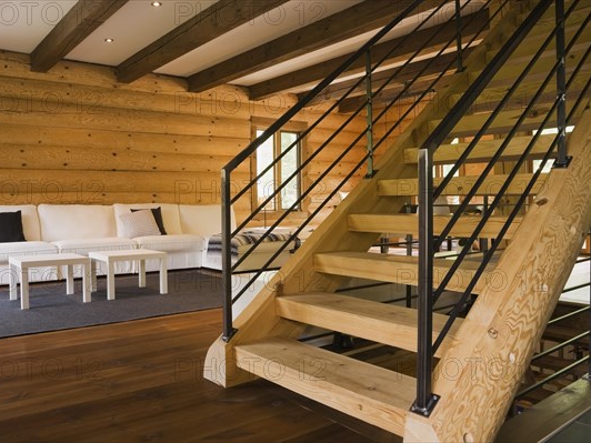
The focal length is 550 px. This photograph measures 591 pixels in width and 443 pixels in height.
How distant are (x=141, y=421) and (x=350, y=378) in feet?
2.64

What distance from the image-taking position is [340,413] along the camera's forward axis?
220cm

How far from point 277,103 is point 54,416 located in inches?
285

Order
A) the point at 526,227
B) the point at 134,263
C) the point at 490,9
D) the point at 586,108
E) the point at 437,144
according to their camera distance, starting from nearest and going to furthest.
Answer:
the point at 437,144 → the point at 526,227 → the point at 586,108 → the point at 490,9 → the point at 134,263

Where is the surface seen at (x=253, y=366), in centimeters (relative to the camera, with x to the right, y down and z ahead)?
(-18, 62, 237)

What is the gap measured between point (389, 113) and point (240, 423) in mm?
9369

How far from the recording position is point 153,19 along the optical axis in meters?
5.17

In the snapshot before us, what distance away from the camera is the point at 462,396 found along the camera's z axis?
1.70 metres

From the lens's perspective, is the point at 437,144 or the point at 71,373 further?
the point at 71,373

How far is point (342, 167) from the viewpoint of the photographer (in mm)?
10060

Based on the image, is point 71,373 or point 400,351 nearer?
point 71,373

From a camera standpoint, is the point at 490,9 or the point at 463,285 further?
the point at 490,9

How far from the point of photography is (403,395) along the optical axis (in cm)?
187

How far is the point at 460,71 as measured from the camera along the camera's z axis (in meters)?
3.67

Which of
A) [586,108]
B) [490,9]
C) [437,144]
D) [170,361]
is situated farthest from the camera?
[490,9]

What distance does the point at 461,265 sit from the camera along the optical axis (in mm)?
2315

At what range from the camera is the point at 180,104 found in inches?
301

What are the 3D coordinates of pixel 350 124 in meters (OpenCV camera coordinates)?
(0.97, -1.71, 9.85)

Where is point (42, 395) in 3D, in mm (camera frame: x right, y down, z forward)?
(-1087, 750, 2363)

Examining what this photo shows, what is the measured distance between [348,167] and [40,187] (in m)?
5.44

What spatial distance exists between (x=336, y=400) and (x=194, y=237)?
498cm

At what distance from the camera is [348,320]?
229cm

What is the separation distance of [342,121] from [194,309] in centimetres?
639
